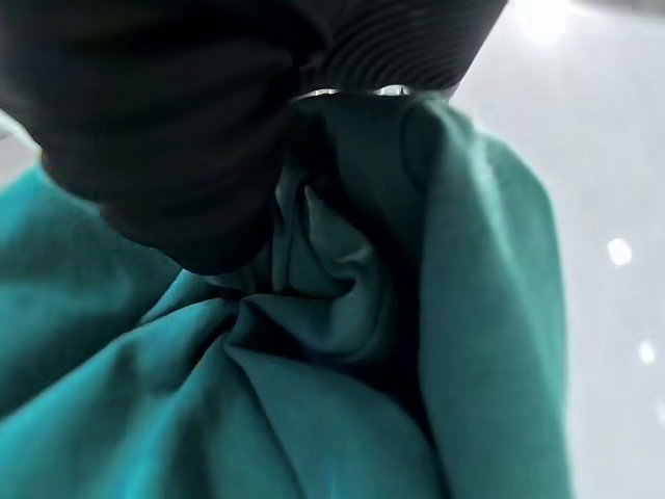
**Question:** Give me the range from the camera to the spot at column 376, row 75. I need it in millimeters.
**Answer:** 94 millimeters

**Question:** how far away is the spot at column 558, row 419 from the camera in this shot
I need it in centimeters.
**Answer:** 6.9 centimeters

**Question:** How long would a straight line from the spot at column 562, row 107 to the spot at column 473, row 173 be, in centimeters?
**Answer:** 19.2 centimeters

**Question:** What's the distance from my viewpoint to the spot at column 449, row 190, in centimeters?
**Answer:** 7.8 centimeters

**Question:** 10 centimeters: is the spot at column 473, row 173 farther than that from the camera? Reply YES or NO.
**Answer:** NO

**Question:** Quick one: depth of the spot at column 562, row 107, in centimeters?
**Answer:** 20.8 centimeters

